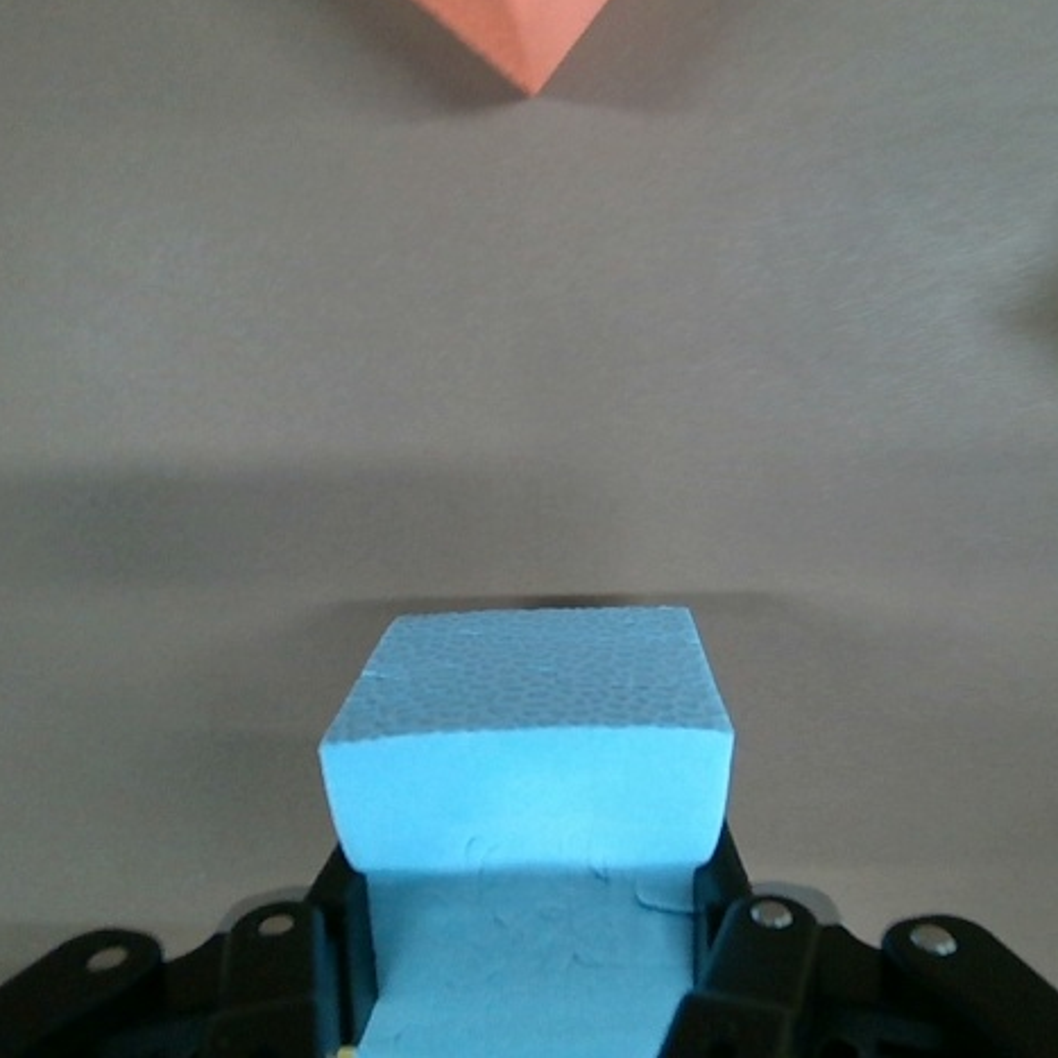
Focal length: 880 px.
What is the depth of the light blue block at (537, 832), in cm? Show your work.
Physical span ≈ 5.5 cm
Edges: (338, 832), (717, 832)
Apparent span = 717 − 338 = 379 px
Depth = focal length × physical span / apparent span = 880 × 5.5 / 379 = 12.8 cm
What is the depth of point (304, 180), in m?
0.208
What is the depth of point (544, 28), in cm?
17.9
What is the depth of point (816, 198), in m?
0.208
